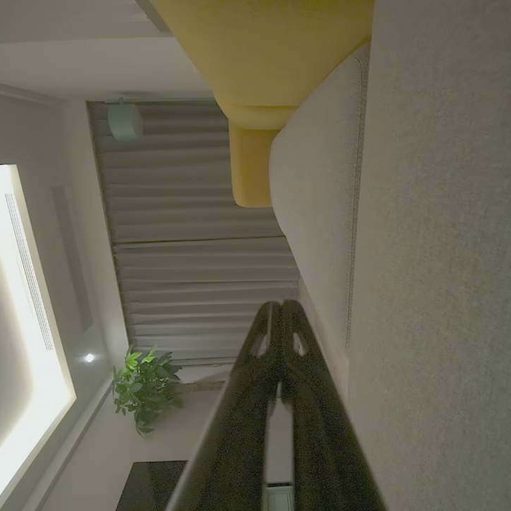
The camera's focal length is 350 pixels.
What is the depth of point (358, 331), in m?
0.38
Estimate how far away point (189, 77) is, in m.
2.40
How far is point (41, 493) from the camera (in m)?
2.77
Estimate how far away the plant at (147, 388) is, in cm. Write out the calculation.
True span: about 74.7 cm
Edge pixels: (146, 355), (149, 432)
Span in pixels = sqrt((149 - 146)^2 + (432 - 355)^2) = 77 px
Depth = focal length * true span / span in pixels = 350 * 74.7 / 77 = 339.5 cm
